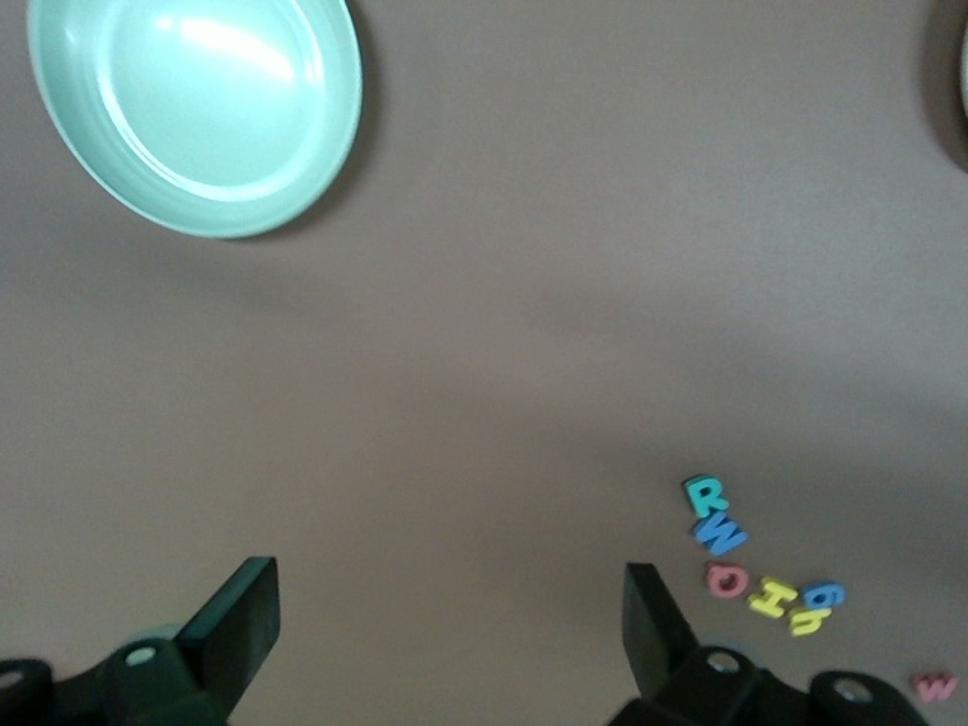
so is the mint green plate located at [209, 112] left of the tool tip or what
yep
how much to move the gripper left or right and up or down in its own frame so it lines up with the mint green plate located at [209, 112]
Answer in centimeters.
left 17.4, then up 21.1
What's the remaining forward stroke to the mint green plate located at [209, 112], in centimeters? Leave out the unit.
23.8
